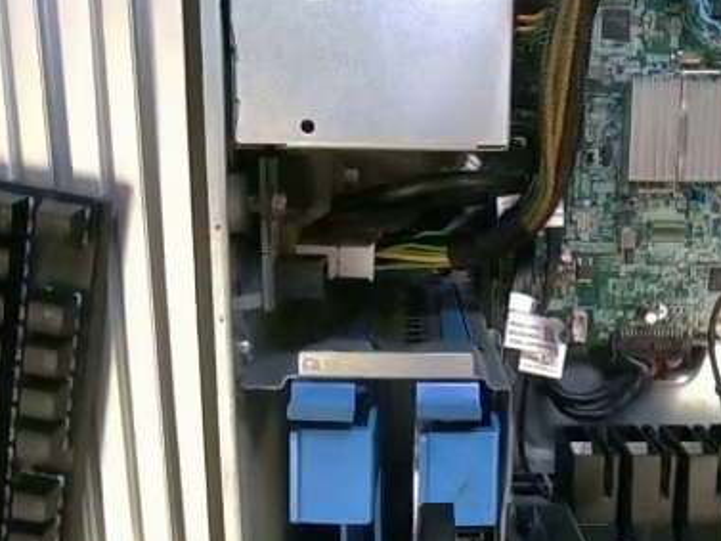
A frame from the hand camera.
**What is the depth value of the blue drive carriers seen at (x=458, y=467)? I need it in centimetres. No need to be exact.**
19 centimetres

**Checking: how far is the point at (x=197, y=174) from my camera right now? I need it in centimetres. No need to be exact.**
17 centimetres

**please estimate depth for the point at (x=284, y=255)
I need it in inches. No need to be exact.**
8 inches

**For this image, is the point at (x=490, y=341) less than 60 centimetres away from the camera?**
yes

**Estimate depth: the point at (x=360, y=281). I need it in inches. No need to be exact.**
10 inches

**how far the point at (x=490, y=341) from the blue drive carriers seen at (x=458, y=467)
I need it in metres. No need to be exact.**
0.06 metres

